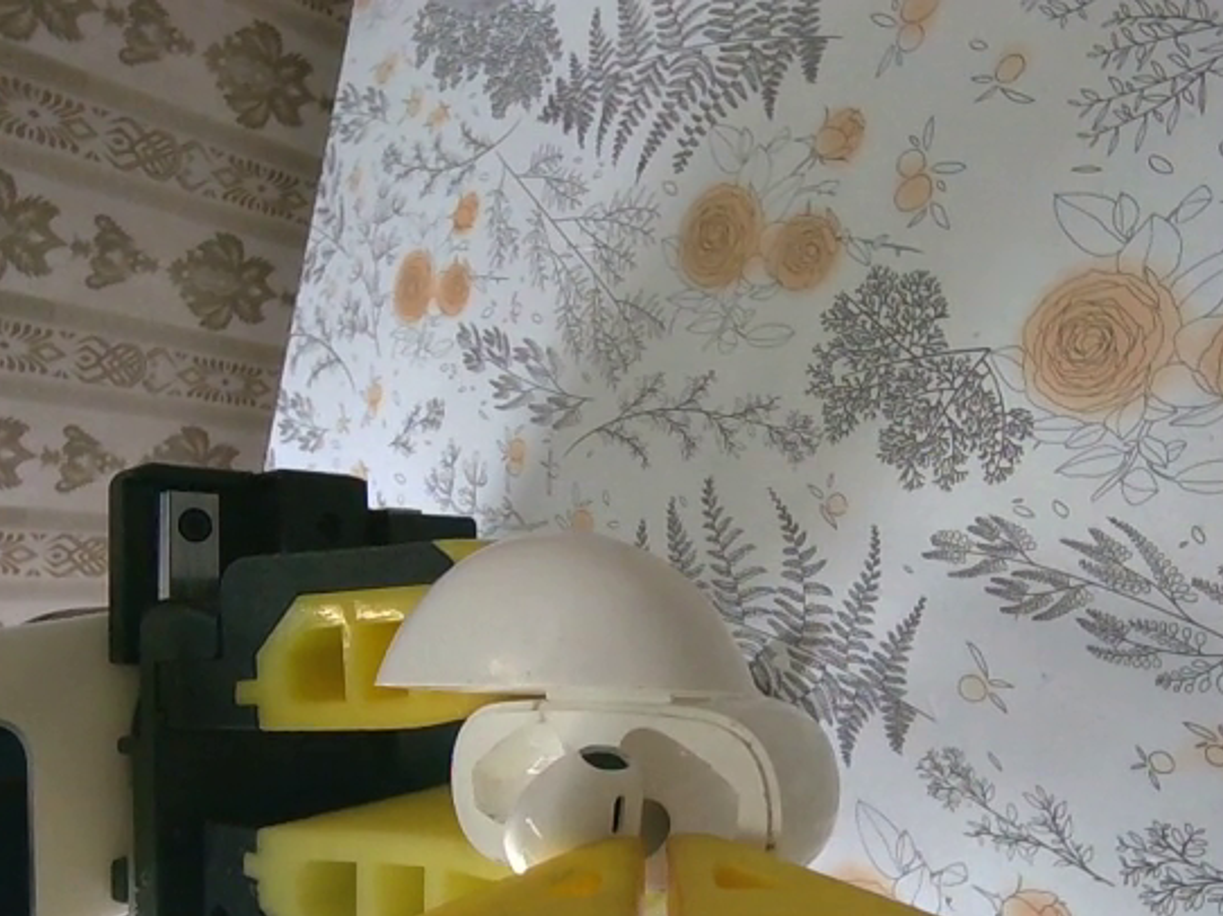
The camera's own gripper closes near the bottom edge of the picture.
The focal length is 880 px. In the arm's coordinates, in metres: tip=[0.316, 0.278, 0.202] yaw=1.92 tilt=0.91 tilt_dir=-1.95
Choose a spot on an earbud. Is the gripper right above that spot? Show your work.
Earbud: at (585, 799)
Going straight down, the gripper lands at: (1150, 732)
Offset right in the picture ≈ -0.001 m
Offset up in the picture ≈ 0.009 m, after correcting for the viewing angle (in raw pixels, the point is below the landing spot)
Picture right, in the arm's axes = (cos(yaw), sin(yaw)) = (cos(1.92), sin(1.92)) = (-0.342, 0.940)
Picture up, in the arm's axes = (-sin(yaw), cos(yaw)) = (-0.940, -0.342)
Move = offset right * picture right + offset up * picture up = -0.001 * (-0.342, 0.940) + 0.009 * (-0.940, -0.342) = (-0.008, -0.004) m
Target = tip + move = (0.316, 0.278) + (-0.008, -0.004) = (0.308, 0.274) m
Length of the move = sqrt((-0.008)^2 + (-0.004)^2) = 0.009 m
Lined up (within 0.02 m)? 0.009 < 0.02, so yes
